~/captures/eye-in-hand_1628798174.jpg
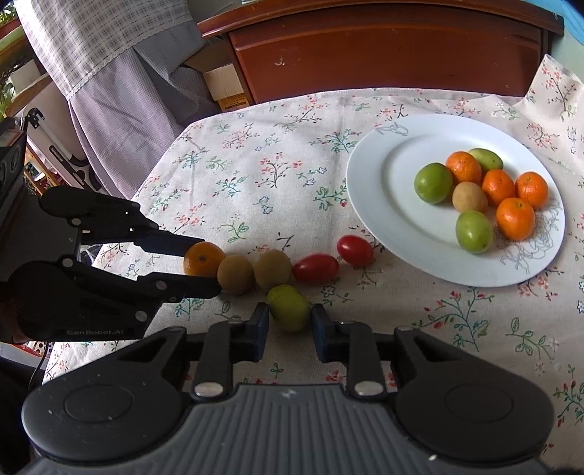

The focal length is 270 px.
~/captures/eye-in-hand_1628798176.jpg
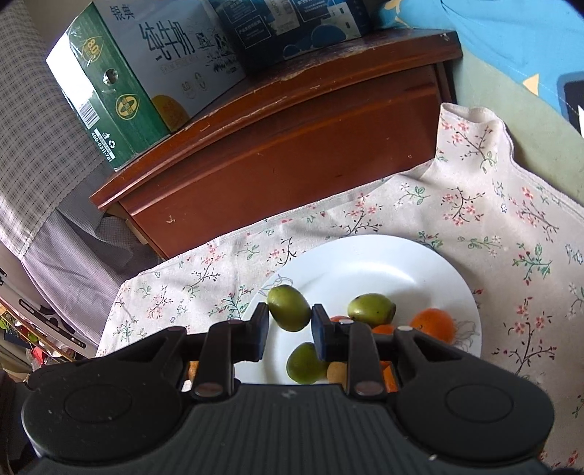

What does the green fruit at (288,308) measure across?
0.020 meters.
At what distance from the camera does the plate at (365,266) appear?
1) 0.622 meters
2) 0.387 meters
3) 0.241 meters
3
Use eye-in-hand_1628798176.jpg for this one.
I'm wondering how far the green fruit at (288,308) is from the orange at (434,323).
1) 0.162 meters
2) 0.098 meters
2
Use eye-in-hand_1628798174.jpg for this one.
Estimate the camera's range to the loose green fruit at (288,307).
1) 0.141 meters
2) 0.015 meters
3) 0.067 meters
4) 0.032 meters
1
